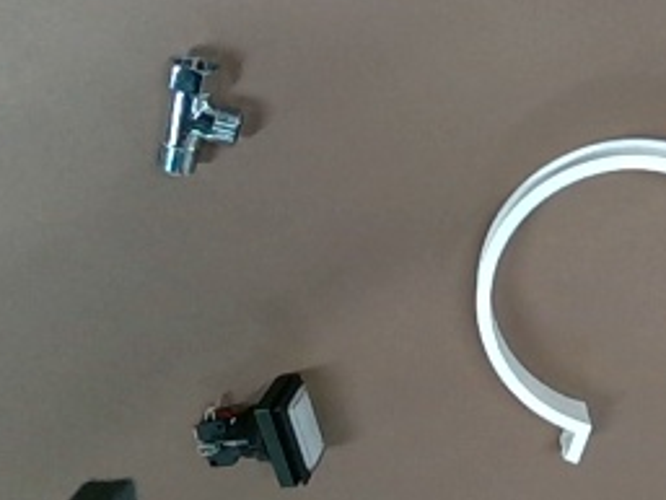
the point at (x=454, y=128) distance to camera (cm) ... 50.5
the point at (x=16, y=268) depth value (cm) ... 56.4
the small black switch range from camera (cm) ... 54.8
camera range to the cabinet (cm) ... not in this picture
